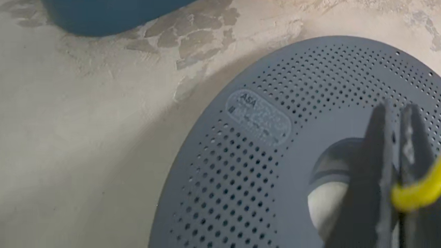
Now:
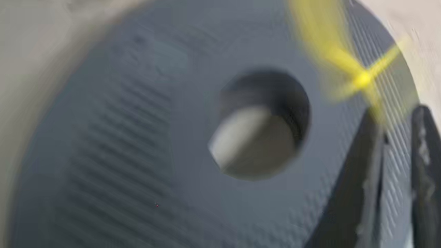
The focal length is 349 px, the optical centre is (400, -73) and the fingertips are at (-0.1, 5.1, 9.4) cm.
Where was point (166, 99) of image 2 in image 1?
[272, 159]
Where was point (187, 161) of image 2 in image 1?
[289, 225]
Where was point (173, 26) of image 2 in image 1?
[275, 89]
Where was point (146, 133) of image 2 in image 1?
[255, 193]
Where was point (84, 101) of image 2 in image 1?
[206, 155]
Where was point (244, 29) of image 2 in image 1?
[334, 95]
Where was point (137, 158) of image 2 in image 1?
[249, 217]
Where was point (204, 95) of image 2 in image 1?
[303, 158]
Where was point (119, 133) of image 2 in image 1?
[234, 190]
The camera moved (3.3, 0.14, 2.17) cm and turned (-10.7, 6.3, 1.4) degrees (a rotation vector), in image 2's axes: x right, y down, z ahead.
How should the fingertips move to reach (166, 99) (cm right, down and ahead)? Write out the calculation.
In image 1: (272, 159)
Lens distortion: small
With the camera's turn undone = (272, 159) rotated by (10.7, -6.3, -1.4) degrees = (247, 85)
Parallax in x = 247 − 166 = 81 px
Pixels from centre = 247 − 400 = -153 px
Depth = (focal length × move right − pixels from centre × move ahead) / parallax = (349 × 3.3 − (-153) × 2.17) / 81 = (1151.7 − (-332.01)) / 81 = 1483.71 / 81 = 18.3 cm
Right of the camera ≈ -12.2 cm
Down from the camera ≈ 8.5 cm
From the fingertips = (right, down, depth) − fingertips = (-12.2, 8.5, 18.3) − (-0.1, 5.1, 9.4) = (-12.1, 3.4, 8.9) cm
Between the fingers? no
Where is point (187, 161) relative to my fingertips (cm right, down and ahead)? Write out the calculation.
In image 1: (289, 225)
Lens distortion: small
With the camera's turn undone = (289, 225) rotated by (10.7, -6.3, -1.4) degrees = (268, 138)
Parallax in x = 268 − 187 = 81 px
Pixels from centre = 268 − 400 = -132 px
Depth = (focal length × move right − pixels from centre × move ahead) / parallax = (349 × 3.3 − (-132) × 2.17) / 81 = (1151.7 − (-286.44)) / 81 = 1438.14 / 81 = 17.8 cm
Right of the camera ≈ -10.8 cm
Down from the camera ≈ 11.3 cm
From the fingertips = (right, down, depth) − fingertips = (-10.8, 11.3, 17.8) − (-0.1, 5.1, 9.4) = (-10.7, 6.2, 8.4) cm
Between the fingers? no
